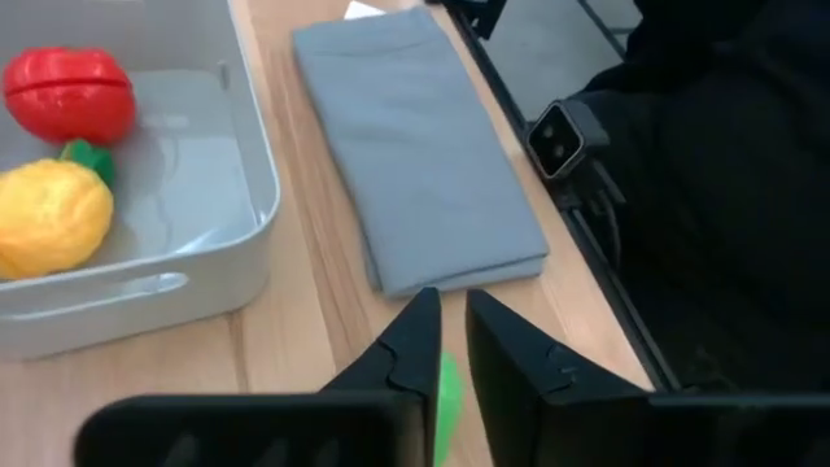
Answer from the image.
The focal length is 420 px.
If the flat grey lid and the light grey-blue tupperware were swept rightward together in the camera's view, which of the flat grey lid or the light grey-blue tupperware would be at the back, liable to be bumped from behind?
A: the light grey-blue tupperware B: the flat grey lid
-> A
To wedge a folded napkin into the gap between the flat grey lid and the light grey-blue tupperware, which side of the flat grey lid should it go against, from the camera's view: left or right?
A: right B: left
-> B
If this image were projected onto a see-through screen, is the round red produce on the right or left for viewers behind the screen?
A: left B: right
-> B
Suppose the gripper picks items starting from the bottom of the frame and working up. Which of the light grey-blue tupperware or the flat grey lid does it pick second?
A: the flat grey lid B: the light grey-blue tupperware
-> A
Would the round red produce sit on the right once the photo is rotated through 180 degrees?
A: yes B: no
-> A
